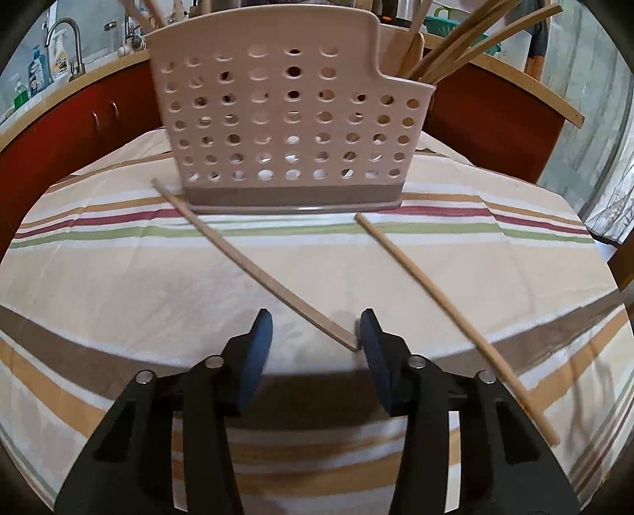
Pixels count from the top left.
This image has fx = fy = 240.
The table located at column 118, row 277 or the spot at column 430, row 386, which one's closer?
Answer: spot at column 430, row 386
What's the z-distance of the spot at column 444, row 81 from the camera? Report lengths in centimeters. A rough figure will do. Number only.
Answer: 38
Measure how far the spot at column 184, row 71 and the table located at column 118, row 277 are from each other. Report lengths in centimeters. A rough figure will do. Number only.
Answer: 15
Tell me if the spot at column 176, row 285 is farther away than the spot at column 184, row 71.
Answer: yes
